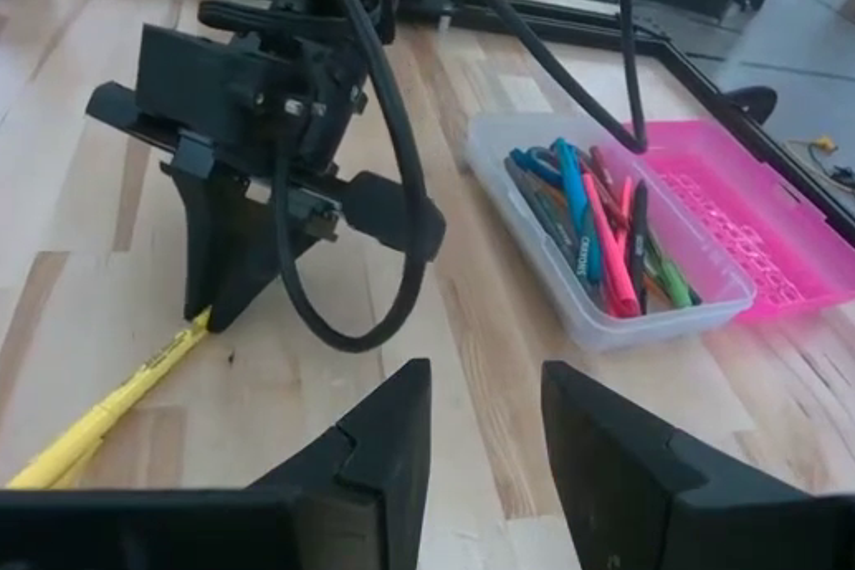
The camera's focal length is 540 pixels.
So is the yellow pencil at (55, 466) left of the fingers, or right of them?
Left.
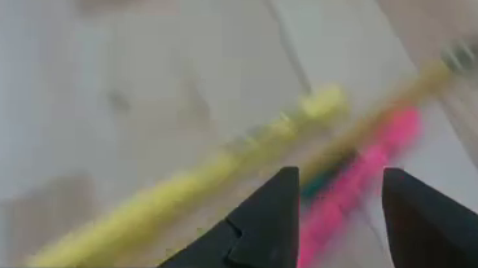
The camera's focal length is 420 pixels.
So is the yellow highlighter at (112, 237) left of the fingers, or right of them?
Left.
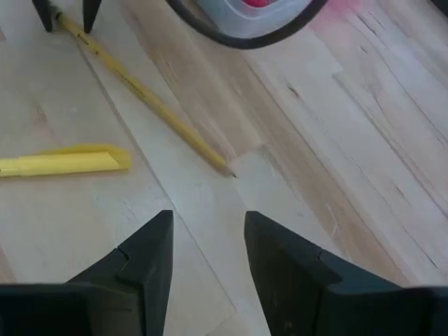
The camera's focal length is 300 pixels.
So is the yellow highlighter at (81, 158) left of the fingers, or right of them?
Left.
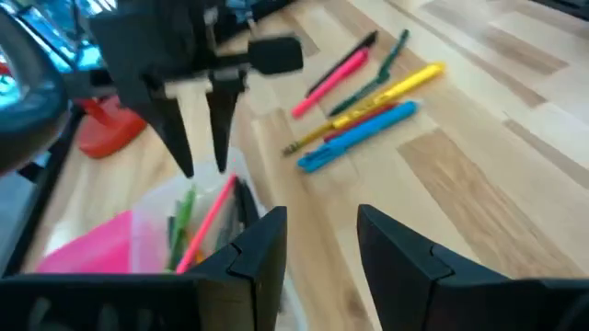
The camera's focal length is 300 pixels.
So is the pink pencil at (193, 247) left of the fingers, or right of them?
Left.
